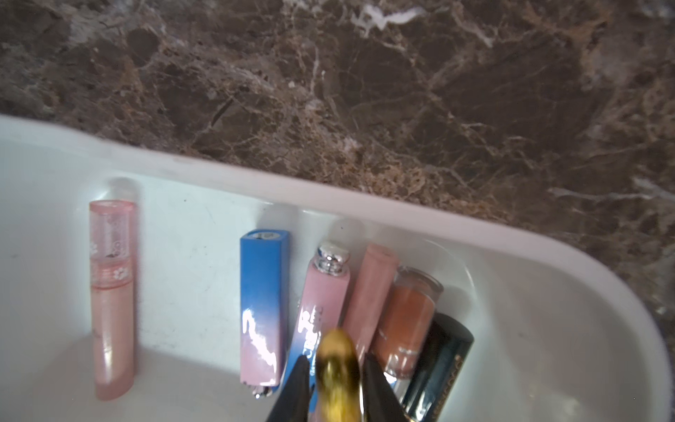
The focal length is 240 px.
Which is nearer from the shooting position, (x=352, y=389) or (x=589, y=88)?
(x=352, y=389)

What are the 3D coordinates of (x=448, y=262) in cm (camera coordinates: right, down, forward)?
(5.6, 2.4, 12.0)

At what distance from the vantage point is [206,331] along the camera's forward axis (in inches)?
5.38

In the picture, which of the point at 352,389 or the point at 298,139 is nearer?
the point at 352,389

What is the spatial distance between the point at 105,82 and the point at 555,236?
241mm

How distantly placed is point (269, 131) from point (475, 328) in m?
0.141

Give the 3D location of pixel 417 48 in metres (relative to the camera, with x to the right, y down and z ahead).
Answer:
(0.037, -0.070, 0.111)

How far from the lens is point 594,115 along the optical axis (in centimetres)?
11.1

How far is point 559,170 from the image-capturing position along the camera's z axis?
11.6cm

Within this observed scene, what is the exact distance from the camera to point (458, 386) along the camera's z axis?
0.431ft

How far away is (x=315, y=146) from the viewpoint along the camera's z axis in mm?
120

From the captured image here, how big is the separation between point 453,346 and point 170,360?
15.9 centimetres

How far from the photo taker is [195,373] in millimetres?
141

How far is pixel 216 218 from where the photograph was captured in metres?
0.125

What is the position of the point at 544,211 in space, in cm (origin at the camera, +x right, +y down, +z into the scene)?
(10.3, 0.0, 11.9)

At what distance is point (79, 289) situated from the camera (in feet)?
0.438

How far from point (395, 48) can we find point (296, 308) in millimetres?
132

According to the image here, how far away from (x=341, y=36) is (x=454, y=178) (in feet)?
0.275

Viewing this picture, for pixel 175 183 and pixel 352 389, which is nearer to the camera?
pixel 352 389

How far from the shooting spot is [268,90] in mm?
117

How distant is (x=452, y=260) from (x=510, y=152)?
0.056 m
